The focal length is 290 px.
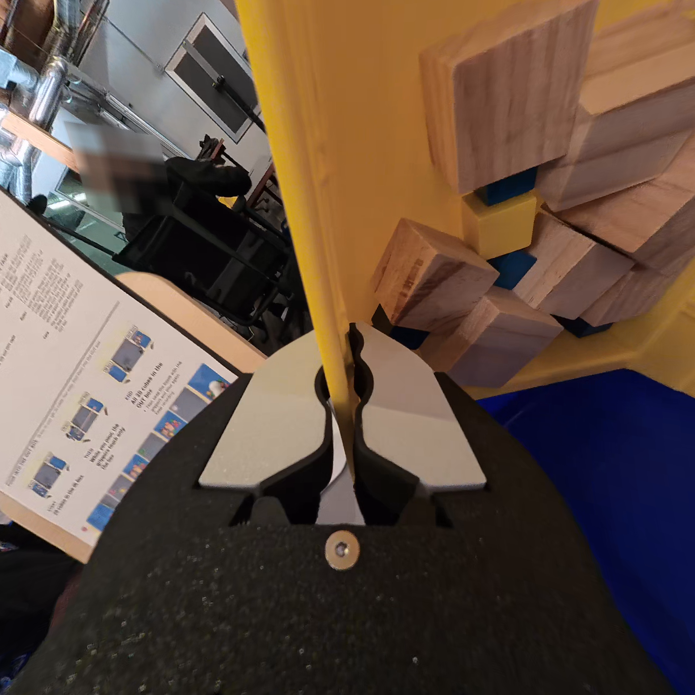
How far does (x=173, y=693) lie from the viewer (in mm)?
36

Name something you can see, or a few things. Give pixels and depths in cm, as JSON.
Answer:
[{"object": "instruction sheet", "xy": [94, 357], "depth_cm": 28.4}, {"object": "yellow box", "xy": [357, 150], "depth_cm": 12.5}, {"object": "blue box", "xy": [601, 470], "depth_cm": 21.1}]

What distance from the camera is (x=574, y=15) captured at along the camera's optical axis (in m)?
0.08

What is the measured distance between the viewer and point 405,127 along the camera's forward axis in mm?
125

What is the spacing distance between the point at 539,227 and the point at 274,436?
0.515 feet

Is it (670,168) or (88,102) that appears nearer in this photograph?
(670,168)

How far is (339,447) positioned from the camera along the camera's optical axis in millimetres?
400

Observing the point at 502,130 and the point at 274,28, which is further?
the point at 502,130

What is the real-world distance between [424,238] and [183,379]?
26.5cm

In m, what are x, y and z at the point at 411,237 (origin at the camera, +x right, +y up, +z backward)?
(0.028, 0.049, -0.131)

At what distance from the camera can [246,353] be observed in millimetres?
281

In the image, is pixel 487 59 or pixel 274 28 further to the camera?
pixel 487 59

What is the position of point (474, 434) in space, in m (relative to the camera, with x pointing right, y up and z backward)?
(0.032, -0.022, -0.074)

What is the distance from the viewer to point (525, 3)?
91mm

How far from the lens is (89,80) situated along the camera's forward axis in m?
3.82

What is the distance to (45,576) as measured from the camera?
89.1 centimetres

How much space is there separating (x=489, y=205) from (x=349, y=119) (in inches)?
2.79

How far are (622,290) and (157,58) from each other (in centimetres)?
698.1
